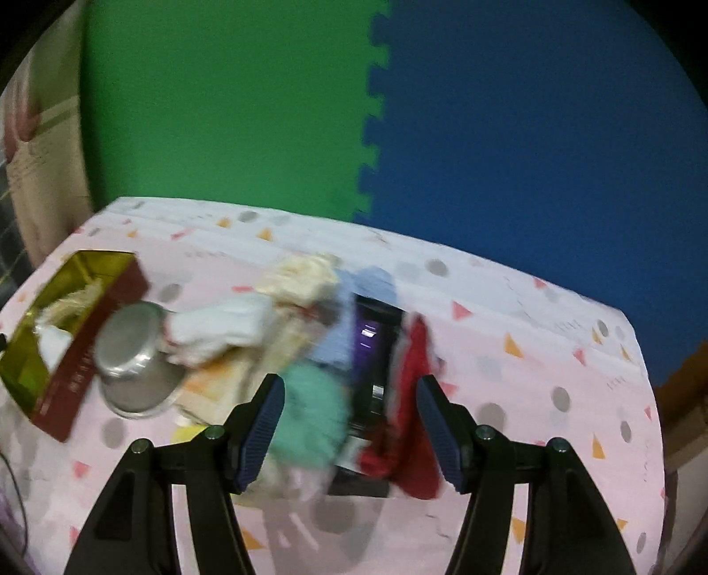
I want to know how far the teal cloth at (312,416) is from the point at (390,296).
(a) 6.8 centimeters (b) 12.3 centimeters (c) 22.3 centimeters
(b) 12.3 centimeters

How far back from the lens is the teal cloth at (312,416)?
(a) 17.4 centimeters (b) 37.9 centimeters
(a) 17.4 centimeters

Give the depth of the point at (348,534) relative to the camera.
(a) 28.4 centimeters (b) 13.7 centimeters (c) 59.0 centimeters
(b) 13.7 centimeters

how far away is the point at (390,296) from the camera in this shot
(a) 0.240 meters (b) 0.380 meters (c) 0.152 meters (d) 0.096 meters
(a) 0.240 meters

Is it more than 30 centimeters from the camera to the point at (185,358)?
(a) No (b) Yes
(a) No

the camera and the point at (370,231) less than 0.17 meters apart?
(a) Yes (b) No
(b) No

